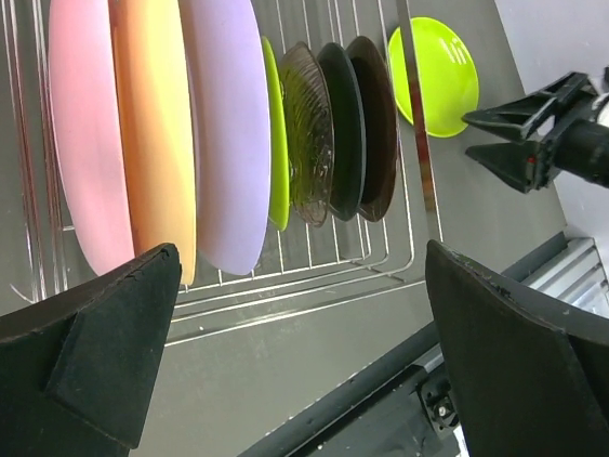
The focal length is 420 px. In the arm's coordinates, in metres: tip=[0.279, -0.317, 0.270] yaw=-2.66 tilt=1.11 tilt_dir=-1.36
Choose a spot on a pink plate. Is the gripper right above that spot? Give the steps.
Pink plate: at (83, 1)
Where the gripper would land: (217, 259)
Error right in the picture ≈ -0.076 m
Error up in the picture ≈ 0.104 m
Picture right, in the arm's axes = (cos(yaw), sin(yaw)) = (cos(-2.66), sin(-2.66)) = (-0.886, -0.463)
Picture up, in the arm's axes = (-sin(yaw), cos(yaw)) = (0.463, -0.886)
Move = error right × picture right + error up × picture up = -0.076 × (-0.886, -0.463) + 0.104 × (0.463, -0.886) = (0.115, -0.057) m
New position = tip + move = (0.279, -0.317) + (0.115, -0.057) = (0.394, -0.374) m
Distance to move = √(0.115² + (-0.057)²) = 0.128 m
Lined up (within 0.02 m)? 0.128 ≥ 0.02, so no
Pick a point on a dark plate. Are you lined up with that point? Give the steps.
Dark plate: at (368, 62)
Where the gripper would land: (217, 259)
Error right in the picture ≈ 0.115 m
Error up in the picture ≈ 0.149 m
Picture right, in the arm's axes = (cos(yaw), sin(yaw)) = (cos(-2.66), sin(-2.66)) = (-0.886, -0.463)
Picture up, in the arm's axes = (-sin(yaw), cos(yaw)) = (0.463, -0.886)
Move = error right × picture right + error up × picture up = 0.115 × (-0.886, -0.463) + 0.149 × (0.463, -0.886) = (-0.033, -0.185) m
New position = tip + move = (0.279, -0.317) + (-0.033, -0.185) = (0.246, -0.502) m
Distance to move = √((-0.033)² + (-0.185)²) = 0.188 m
Lined up (within 0.02 m)? 0.188 ≥ 0.02, so no
